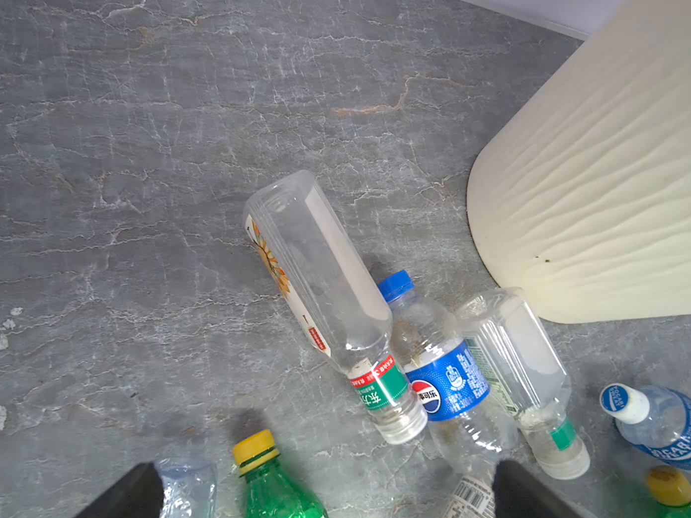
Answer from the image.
Input: If someone at the camera is told to take the leftmost of the two, which do they pick, the white cap at pixel <631, 405> or the yellow cap at pixel <256, 450>?
Output: the yellow cap
Input: If someone slid the white cap at pixel <631, 405> farther out on the gripper's same side, would it move left or right as seen by the camera?
Output: right
